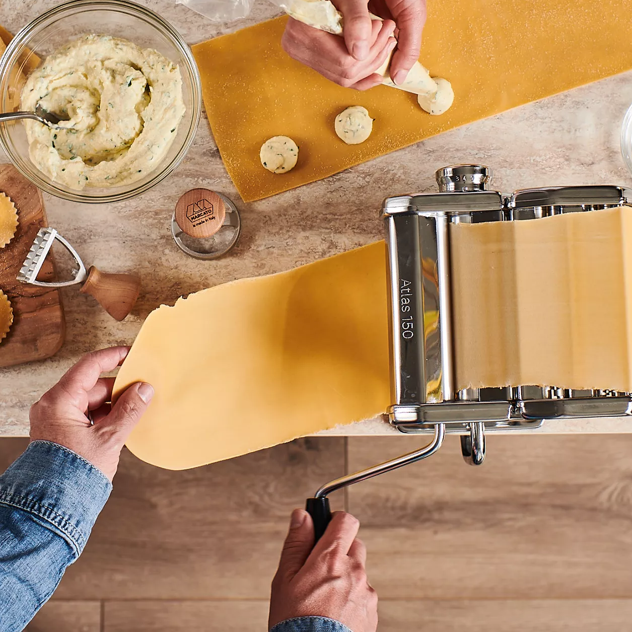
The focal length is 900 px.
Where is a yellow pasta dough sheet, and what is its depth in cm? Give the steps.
Position in the image: (264, 360)
Edge pixels: (130, 437), (386, 305)
Apparent size = sqrt((386 - 130)**2 + (437 - 305)**2) = 288 px
True size ~ 25.6 cm
Depth = focal length * true size / apparent size = 900 * 25.6 / 288 = 80.0 cm
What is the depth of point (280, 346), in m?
0.803
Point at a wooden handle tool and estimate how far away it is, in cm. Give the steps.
Position in the image: (93, 279)
Edge pixels: (28, 251), (134, 302)
Apparent size = sqrt((134 - 28)**2 + (302 - 251)**2) = 118 px
True size ~ 10.2 cm
Depth = focal length * true size / apparent size = 900 * 10.2 / 118 = 77.8 cm
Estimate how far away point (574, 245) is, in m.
0.668
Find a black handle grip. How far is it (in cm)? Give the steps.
Position in the image: (319, 514)
Edge pixels: (318, 498), (320, 538)
Apparent size = sqrt((320 - 318)**2 + (538 - 498)**2) = 40 px
True size ~ 3.5 cm
Depth = focal length * true size / apparent size = 900 * 3.5 / 40 = 78.8 cm
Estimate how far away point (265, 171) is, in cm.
81.6
